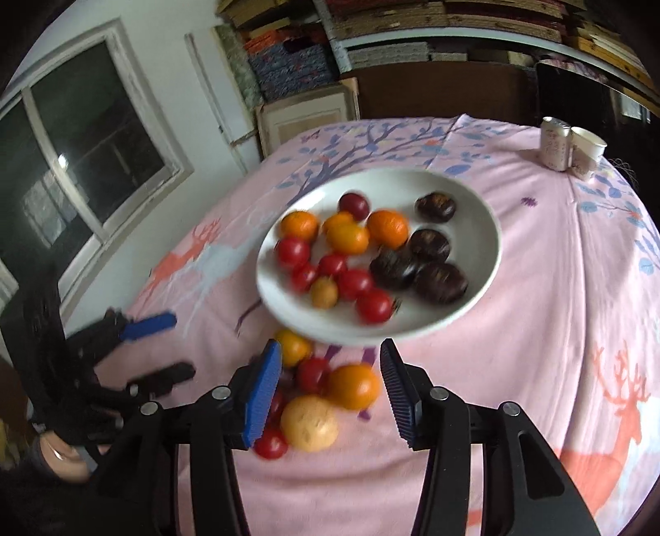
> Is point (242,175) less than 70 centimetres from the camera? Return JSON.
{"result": false}
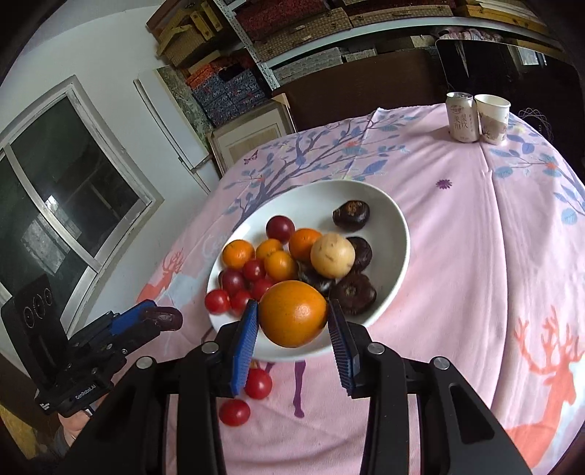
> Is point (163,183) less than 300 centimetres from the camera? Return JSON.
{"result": true}
